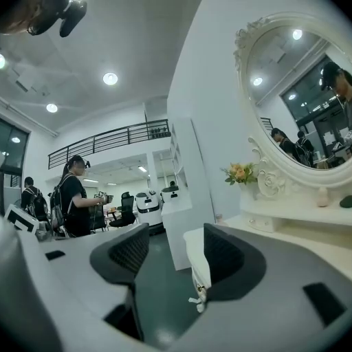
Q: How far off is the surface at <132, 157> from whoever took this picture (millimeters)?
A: 3350 mm.
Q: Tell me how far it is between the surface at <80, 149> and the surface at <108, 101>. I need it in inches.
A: 90.6 in.
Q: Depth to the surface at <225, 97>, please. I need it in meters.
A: 0.559 m.
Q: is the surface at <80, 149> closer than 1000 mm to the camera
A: No.
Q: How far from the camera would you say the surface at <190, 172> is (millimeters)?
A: 1174 mm.
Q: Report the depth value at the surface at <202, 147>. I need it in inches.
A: 45.3 in.
